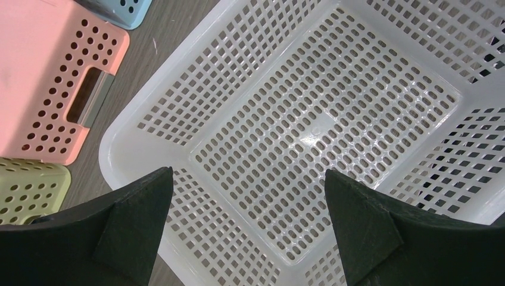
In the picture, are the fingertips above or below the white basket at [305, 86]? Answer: below
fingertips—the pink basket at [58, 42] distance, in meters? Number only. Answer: 0.282
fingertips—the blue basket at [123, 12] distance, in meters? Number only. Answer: 0.313
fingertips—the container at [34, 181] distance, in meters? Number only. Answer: 0.314
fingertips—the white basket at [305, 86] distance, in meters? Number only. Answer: 0.194
